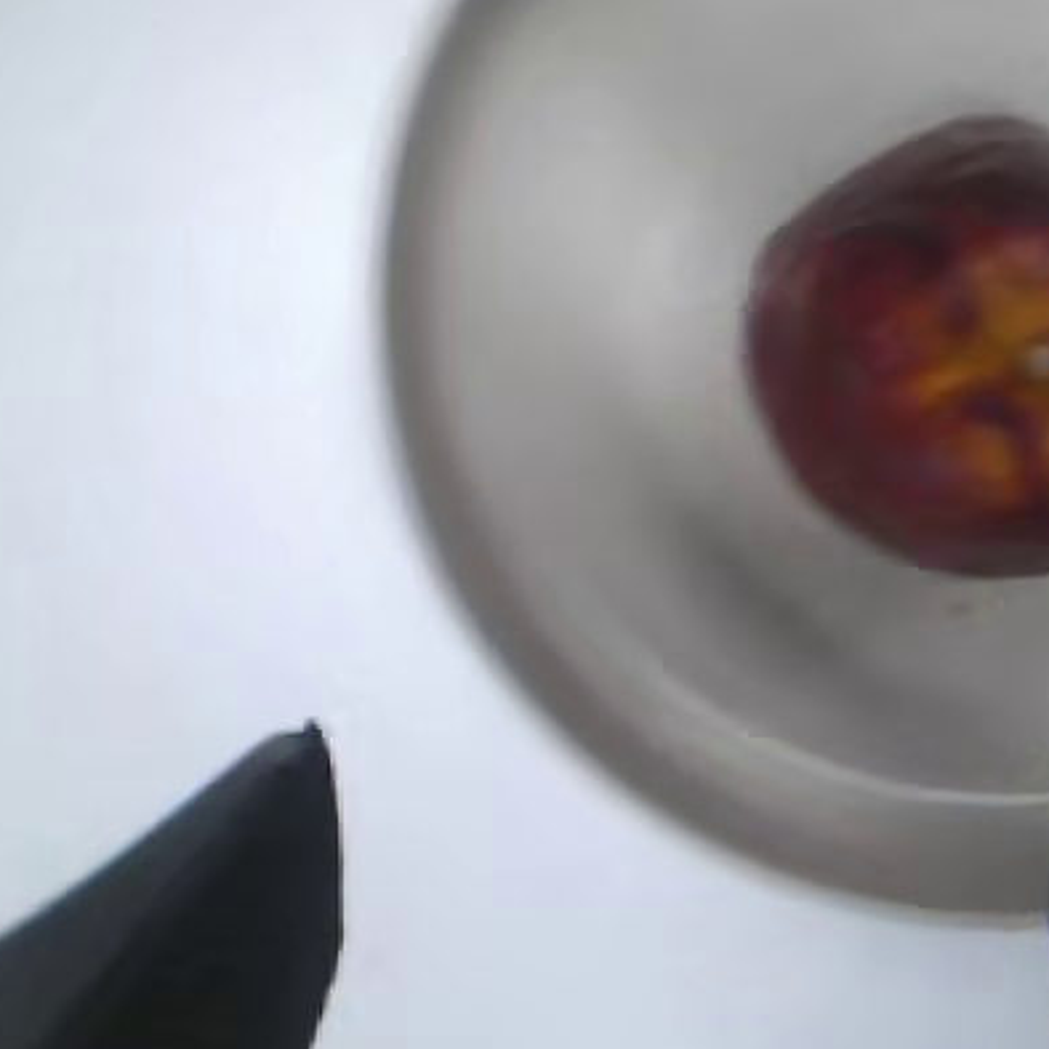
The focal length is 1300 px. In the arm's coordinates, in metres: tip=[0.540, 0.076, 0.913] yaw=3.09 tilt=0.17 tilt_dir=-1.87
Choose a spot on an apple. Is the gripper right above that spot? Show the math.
Apple: at (978, 339)
Where the gripper would land: (654, 516)
Offset right in the image ≈ 0.056 m
Offset up in the image ≈ 0.038 m
Image right, in the arm's axes = (cos(yaw), sin(yaw)) = (cos(3.09), sin(3.09)) = (-0.999, 0.052)
Image up, in the arm's axes = (-sin(yaw), cos(yaw)) = (-0.052, -0.999)
Move = offset right × image right + offset up × image up = 0.056 × (-0.999, 0.052) + 0.038 × (-0.052, -0.999) = (-0.058, -0.035) m
Target = tip + move = (0.540, 0.076) + (-0.058, -0.035) = (0.482, 0.041) m
Length of the move = √((-0.058)² + (-0.035)²) = 0.068 m
Lined up (within 0.02 m)? 0.068 ≥ 0.02, so no
